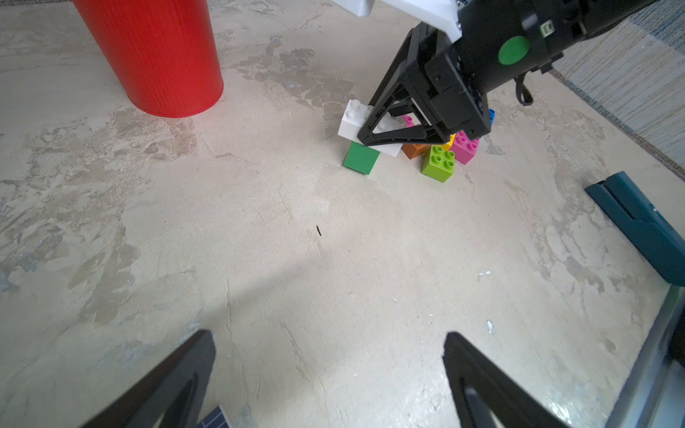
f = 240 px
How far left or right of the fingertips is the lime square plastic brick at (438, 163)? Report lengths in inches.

5.0 inches to the right

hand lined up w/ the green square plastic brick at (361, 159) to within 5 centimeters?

yes

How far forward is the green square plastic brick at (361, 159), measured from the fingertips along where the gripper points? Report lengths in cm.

19.9 centimeters

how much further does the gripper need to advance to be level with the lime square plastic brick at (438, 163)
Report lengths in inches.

8.6 inches

